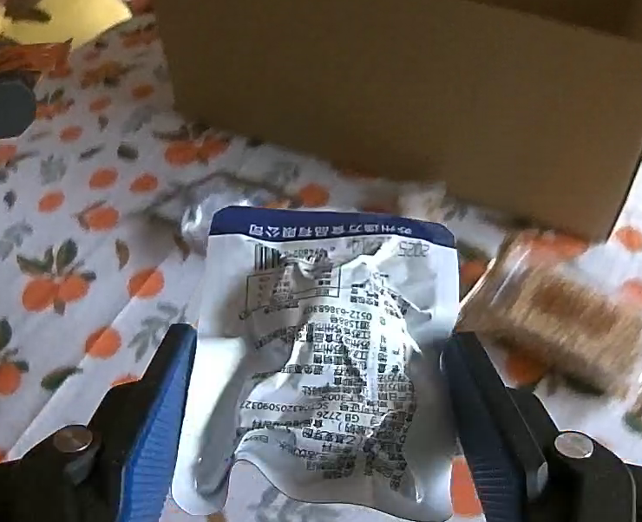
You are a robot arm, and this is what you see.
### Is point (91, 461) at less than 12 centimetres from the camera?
Yes.

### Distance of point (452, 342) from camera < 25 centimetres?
Yes.

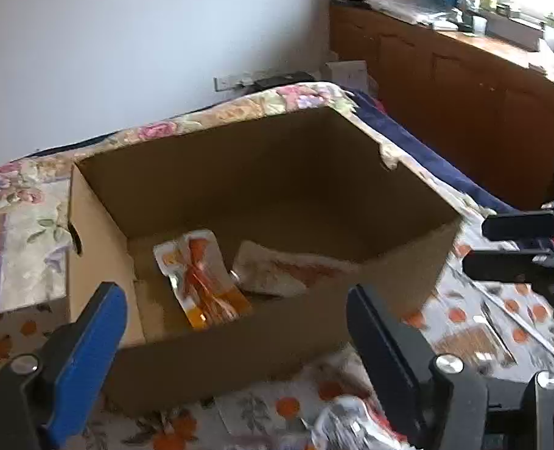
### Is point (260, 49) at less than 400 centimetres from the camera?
Yes.

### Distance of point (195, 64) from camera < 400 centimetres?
Yes.

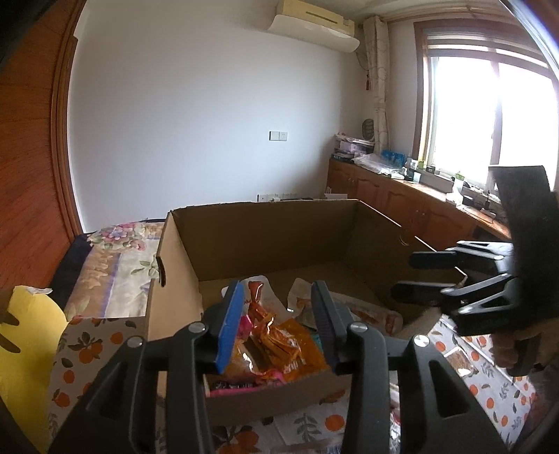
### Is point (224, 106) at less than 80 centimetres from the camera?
No.

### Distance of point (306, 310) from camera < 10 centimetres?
No.

